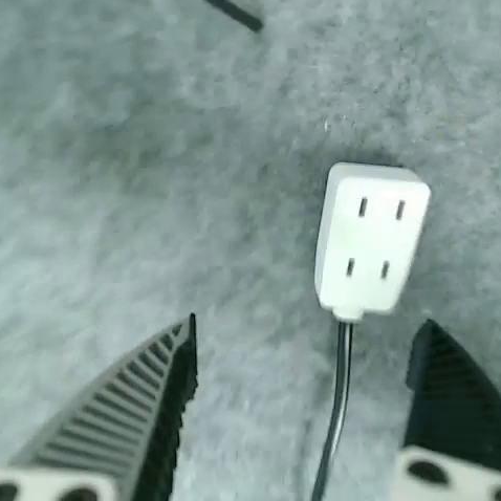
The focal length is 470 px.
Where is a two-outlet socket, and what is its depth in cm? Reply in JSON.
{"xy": [374, 212], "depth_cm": 14.7}
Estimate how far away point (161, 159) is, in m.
0.166
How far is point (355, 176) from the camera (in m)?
0.145
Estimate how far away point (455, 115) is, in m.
0.156
